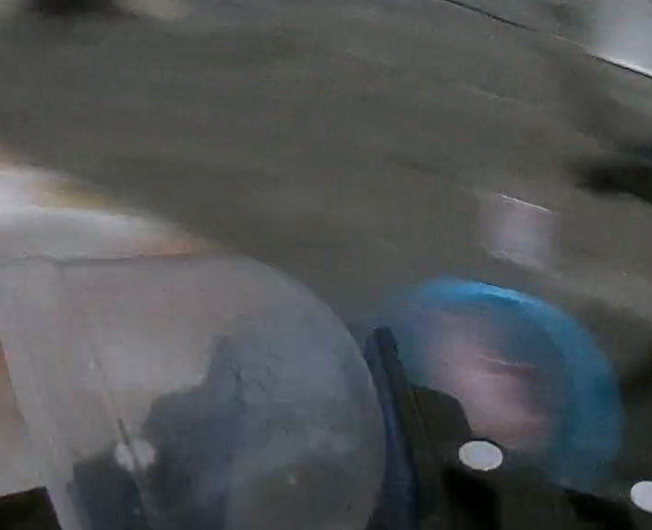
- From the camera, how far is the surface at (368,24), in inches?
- 47.0 inches
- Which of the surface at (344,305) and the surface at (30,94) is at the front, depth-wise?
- The surface at (344,305)
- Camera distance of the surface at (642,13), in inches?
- 46.2 inches
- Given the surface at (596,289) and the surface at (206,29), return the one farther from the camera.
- The surface at (206,29)
